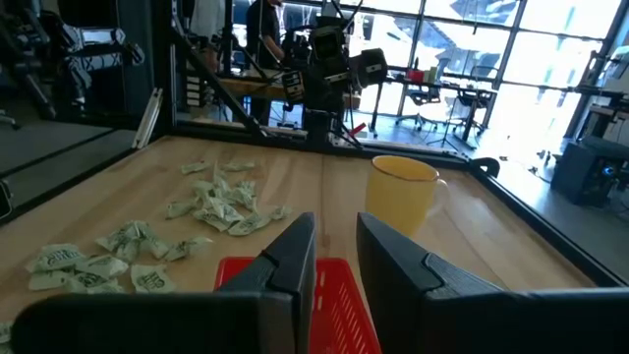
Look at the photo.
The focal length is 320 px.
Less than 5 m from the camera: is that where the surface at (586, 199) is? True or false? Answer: True
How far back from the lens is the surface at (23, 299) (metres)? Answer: Around 0.276 m
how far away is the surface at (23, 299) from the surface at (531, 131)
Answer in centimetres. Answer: Around 520.5 cm
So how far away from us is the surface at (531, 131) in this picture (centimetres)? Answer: Around 430.8 cm
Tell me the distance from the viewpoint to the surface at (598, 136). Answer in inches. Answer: Around 136.4 in
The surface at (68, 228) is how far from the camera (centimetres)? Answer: Around 37.6 cm
